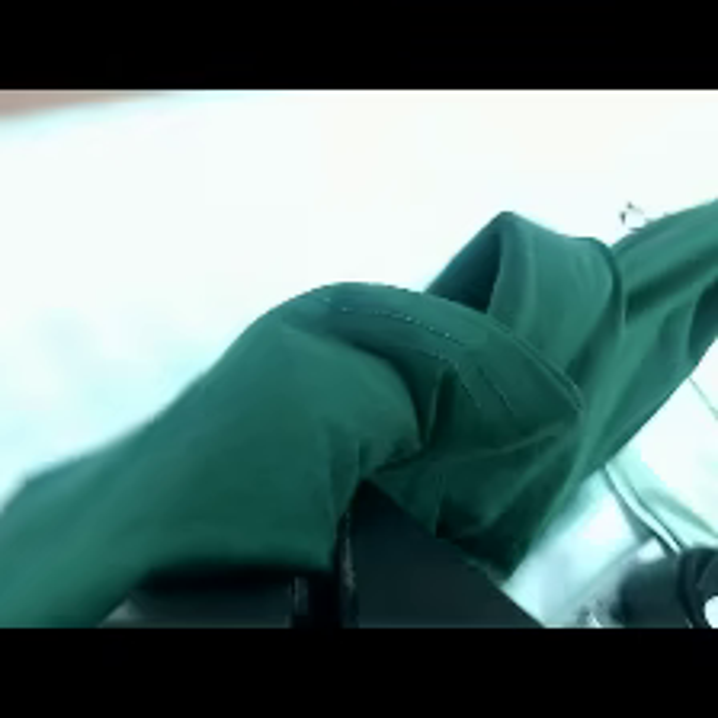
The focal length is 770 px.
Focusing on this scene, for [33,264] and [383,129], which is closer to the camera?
[33,264]

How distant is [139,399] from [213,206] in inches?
8.90

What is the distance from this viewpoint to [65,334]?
0.64m

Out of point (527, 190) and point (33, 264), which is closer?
point (33, 264)

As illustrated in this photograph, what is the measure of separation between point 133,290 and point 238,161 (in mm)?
202

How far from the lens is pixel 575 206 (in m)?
0.92

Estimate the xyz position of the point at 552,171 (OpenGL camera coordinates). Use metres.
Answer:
(0.268, 0.246, -0.945)

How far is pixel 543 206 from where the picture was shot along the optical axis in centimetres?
90.8

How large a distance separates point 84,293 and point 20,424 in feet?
0.44

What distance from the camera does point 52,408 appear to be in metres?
0.61

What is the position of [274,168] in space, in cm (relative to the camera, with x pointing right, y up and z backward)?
(-6.4, 21.6, -81.6)

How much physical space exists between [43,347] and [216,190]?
9.76 inches

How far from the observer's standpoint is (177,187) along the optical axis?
75.6cm

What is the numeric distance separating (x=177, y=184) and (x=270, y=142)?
0.425 feet

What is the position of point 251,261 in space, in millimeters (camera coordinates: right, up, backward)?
(-81, 107, -749)

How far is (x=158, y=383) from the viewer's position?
654 mm

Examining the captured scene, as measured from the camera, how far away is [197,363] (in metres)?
0.68

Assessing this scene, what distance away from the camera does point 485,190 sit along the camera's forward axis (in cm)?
89.7

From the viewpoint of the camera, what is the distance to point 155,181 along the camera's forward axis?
74.9 cm

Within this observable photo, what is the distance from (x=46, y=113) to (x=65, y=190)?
9.2 centimetres
